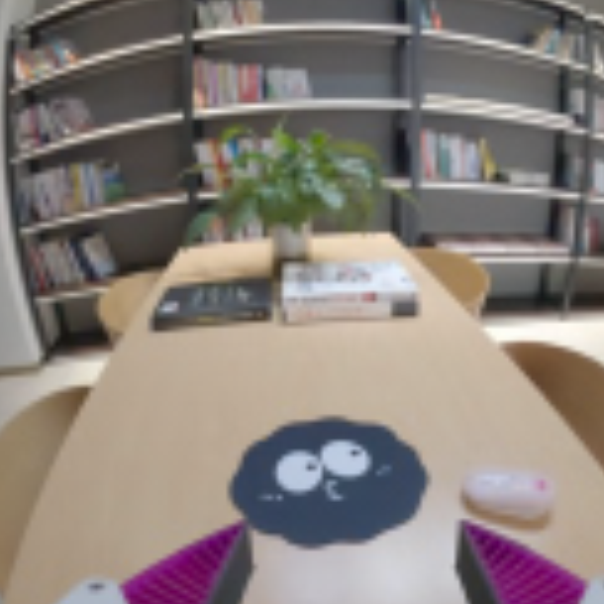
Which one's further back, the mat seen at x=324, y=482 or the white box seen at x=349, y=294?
The white box
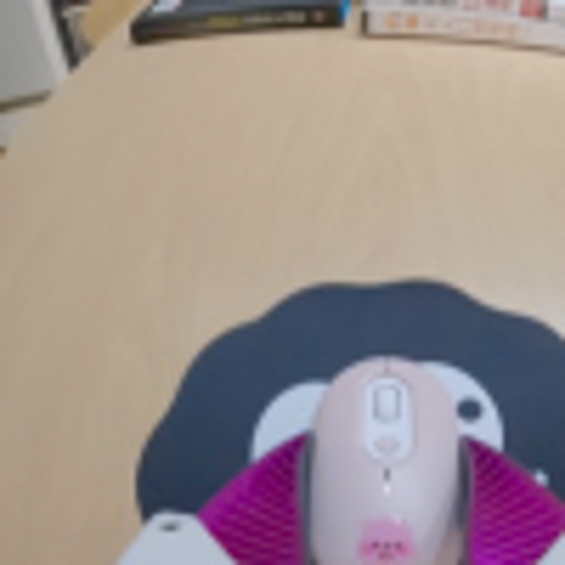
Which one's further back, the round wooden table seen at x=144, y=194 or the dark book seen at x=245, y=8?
The dark book
